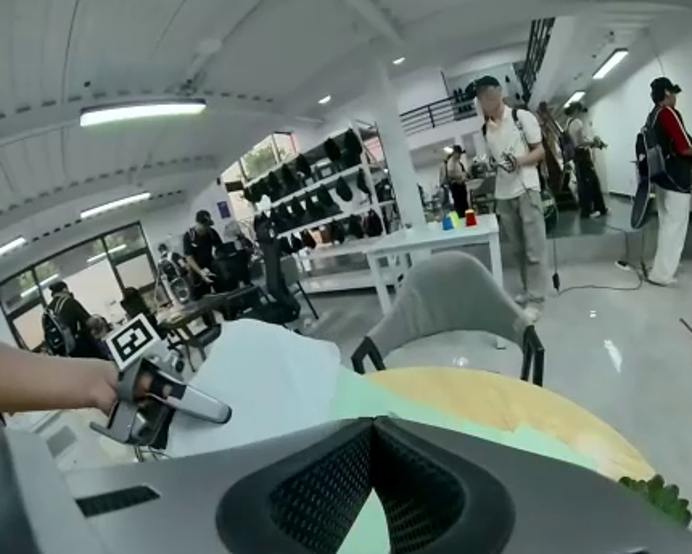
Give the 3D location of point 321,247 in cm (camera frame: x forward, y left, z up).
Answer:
(324.5, 33.2, 39.3)

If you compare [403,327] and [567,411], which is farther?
[403,327]

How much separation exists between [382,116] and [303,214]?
57.30 inches

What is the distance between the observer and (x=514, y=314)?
0.57m

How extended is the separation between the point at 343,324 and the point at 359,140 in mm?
1798

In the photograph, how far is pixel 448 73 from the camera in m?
6.10

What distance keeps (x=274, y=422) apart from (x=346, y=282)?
284.1 centimetres

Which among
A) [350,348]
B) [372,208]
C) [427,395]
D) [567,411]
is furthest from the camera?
[372,208]

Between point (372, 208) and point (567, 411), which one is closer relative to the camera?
point (567, 411)

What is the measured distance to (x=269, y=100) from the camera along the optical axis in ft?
9.79

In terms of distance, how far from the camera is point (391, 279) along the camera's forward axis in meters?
2.68

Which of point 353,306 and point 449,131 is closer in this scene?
point 353,306

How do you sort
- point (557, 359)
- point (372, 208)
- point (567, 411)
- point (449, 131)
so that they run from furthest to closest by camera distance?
1. point (449, 131)
2. point (372, 208)
3. point (557, 359)
4. point (567, 411)

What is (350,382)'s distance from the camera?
1.382 feet

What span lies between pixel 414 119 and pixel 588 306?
7.32 metres

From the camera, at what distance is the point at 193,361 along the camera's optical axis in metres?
2.60

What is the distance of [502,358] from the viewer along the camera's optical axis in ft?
3.95

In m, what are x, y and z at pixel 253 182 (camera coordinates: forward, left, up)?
(3.156, 1.247, 1.257)

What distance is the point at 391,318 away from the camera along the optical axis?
0.80 meters

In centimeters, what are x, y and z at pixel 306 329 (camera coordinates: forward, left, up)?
(256.2, 42.4, -54.9)

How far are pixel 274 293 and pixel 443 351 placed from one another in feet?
4.48

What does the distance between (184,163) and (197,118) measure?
1.33m

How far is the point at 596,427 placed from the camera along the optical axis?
0.16 meters
